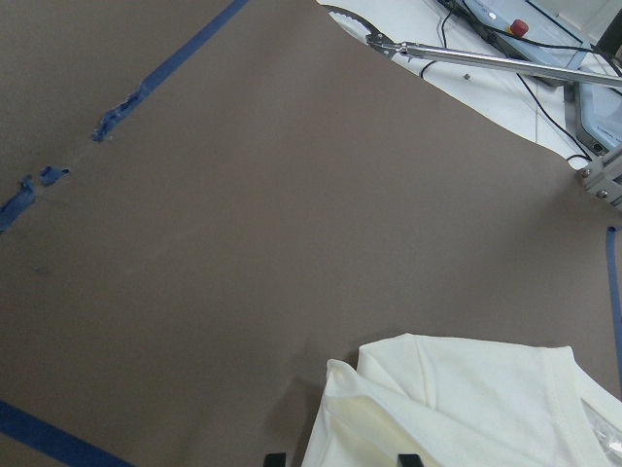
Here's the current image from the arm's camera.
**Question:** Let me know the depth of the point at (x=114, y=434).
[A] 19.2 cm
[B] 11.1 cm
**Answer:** A

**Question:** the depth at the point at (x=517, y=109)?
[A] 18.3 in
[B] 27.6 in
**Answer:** B

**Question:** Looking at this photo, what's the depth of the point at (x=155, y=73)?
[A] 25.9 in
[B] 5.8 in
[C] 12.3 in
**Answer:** C

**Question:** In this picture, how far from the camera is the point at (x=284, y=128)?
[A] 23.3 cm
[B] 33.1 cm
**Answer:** B

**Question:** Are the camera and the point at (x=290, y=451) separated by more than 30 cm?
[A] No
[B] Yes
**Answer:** A

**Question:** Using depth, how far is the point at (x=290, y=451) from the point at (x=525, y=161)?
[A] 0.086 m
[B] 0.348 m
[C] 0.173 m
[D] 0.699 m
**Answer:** B

